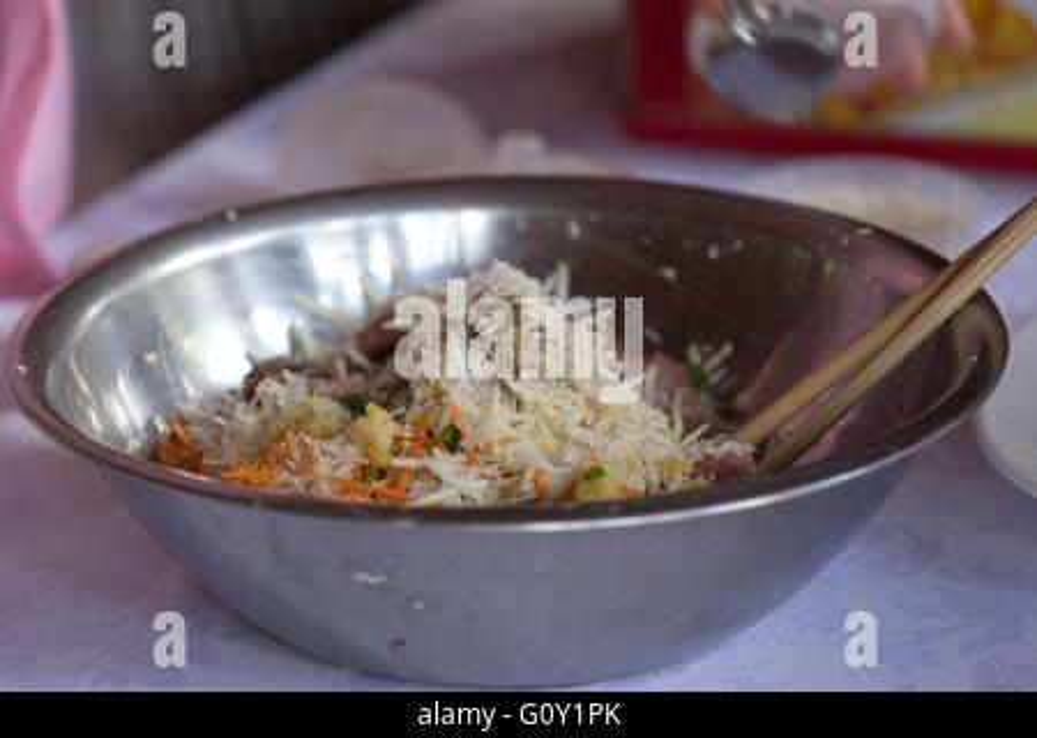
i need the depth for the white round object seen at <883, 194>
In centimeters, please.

90.7 centimeters

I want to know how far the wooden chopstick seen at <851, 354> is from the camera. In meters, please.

0.649 meters

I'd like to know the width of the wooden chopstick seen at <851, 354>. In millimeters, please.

7 millimeters

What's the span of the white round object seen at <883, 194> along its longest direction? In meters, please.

0.104 meters

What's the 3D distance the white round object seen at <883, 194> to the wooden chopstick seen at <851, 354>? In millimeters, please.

275 millimeters

